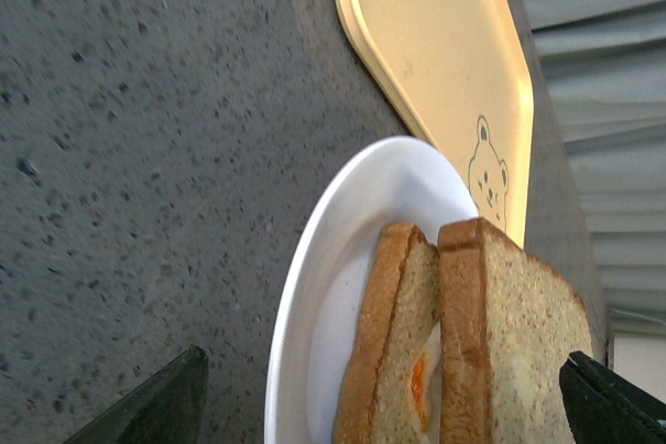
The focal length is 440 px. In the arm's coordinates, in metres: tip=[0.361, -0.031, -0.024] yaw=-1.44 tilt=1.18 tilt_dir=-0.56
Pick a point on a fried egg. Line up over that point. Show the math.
Fried egg: pixel (422, 391)
Going straight down, the gripper lands at: (281, 364)
Error right in the picture ≈ 0.091 m
Error up in the picture ≈ -0.007 m
Picture right, in the arm's axes = (cos(yaw), sin(yaw)) = (cos(-1.44), sin(-1.44)) = (0.130, -0.991)
Picture up, in the arm's axes = (-sin(yaw), cos(yaw)) = (0.991, 0.130)
Move = error right × picture right + error up × picture up = 0.091 × (0.130, -0.991) + (-0.007) × (0.991, 0.130) = (0.005, -0.091) m
New position = tip + move = (0.361, -0.031) + (0.005, -0.091) = (0.366, -0.122) m
Distance to move = √(0.005² + (-0.091)²) = 0.091 m
Lined up before moving (within 0.02 m)? 0.091 ≥ 0.02, so no
